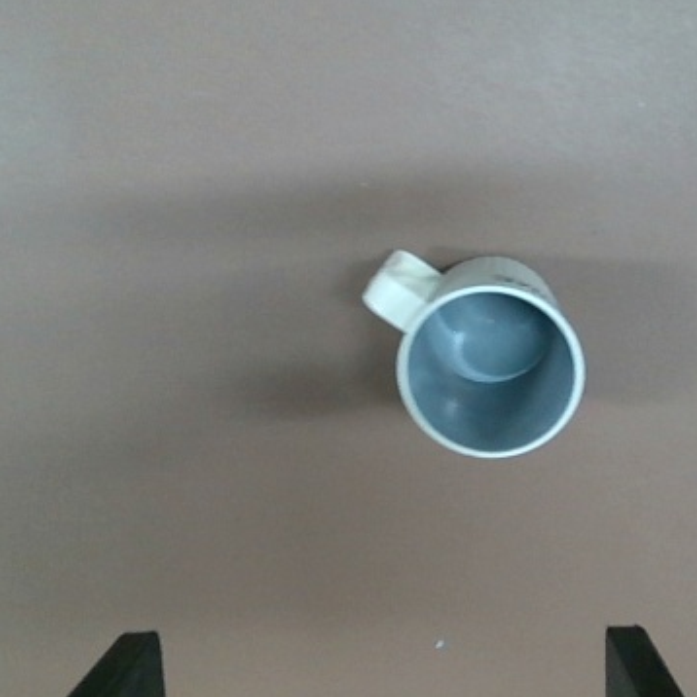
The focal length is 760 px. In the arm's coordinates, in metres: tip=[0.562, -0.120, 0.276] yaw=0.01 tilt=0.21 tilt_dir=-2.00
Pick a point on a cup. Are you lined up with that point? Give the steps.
Cup: pixel (491, 357)
Going straight down, the gripper lands at: (455, 327)
Offset right in the picture ≈ 0.021 m
Offset up in the picture ≈ -0.017 m
Picture right, in the arm's axes = (cos(yaw), sin(yaw)) = (cos(0.01), sin(0.01)) = (1.000, 0.010)
Picture up, in the arm's axes = (-sin(yaw), cos(yaw)) = (-0.010, 1.000)
Move = offset right × picture right + offset up × picture up = 0.021 × (1.000, 0.010) + (-0.017) × (-0.010, 1.000) = (0.021, -0.017) m
Goal = tip + move = (0.562, -0.120) + (0.021, -0.017) = (0.583, -0.137) m
Length of the move = √(0.021² + (-0.017)²) = 0.027 m
Lined up (within 0.02 m)? 0.027 ≥ 0.02, so no
